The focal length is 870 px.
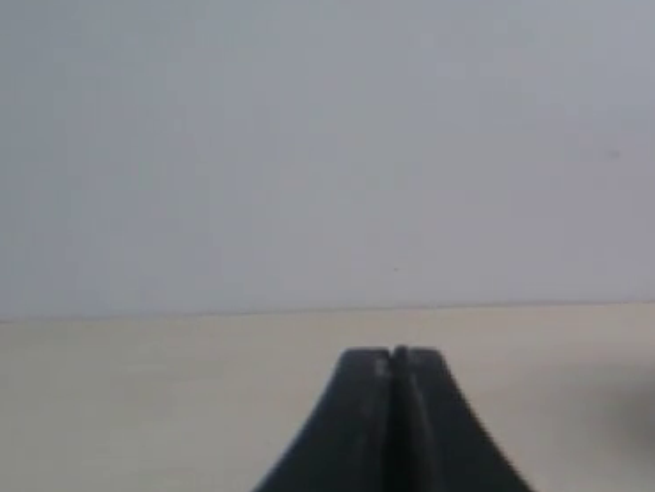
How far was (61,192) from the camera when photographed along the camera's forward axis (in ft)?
2.223

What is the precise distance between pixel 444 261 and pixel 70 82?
0.308 metres

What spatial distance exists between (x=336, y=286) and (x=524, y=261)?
15.0cm

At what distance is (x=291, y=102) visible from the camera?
0.632 meters

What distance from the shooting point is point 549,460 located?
20.20 inches

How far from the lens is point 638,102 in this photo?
2.012ft

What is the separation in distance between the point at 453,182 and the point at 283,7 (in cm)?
17.9

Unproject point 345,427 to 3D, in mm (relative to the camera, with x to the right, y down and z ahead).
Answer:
(2, 19, 94)

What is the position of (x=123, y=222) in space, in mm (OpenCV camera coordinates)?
(-156, -18, 685)

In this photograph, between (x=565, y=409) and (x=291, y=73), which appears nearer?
(x=565, y=409)

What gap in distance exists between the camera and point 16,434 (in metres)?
0.592

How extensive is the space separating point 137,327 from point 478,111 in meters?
0.322

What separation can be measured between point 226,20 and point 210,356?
0.246 metres

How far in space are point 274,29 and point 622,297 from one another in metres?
0.341

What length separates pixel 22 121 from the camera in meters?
0.654

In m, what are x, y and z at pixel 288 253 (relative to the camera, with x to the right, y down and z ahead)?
(-0.030, 0.005, 0.687)

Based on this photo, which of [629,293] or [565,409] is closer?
[565,409]

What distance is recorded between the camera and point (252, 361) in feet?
2.139

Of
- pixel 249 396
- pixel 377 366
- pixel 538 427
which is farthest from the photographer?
pixel 249 396

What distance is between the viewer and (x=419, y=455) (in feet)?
0.294

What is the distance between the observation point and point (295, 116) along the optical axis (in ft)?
2.088

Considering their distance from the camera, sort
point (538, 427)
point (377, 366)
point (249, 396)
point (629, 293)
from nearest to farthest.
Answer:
point (377, 366) < point (538, 427) < point (249, 396) < point (629, 293)

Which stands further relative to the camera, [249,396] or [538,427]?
[249,396]
